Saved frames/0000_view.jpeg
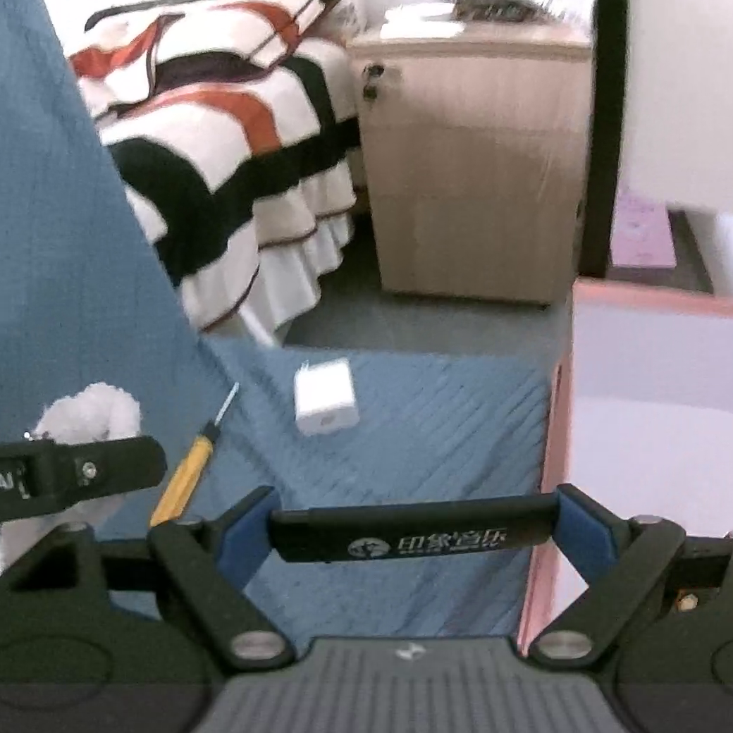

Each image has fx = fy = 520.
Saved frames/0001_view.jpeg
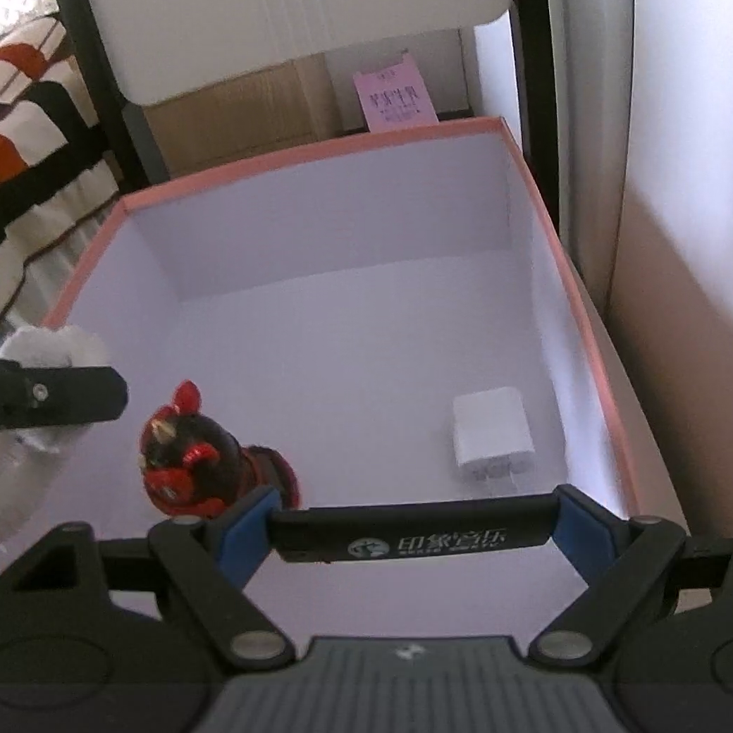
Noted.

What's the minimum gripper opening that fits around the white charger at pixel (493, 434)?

43mm

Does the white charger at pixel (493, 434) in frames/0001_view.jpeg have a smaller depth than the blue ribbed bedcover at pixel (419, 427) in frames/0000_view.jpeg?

yes

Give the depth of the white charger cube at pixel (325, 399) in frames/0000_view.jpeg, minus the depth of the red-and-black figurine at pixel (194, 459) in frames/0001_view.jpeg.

204mm

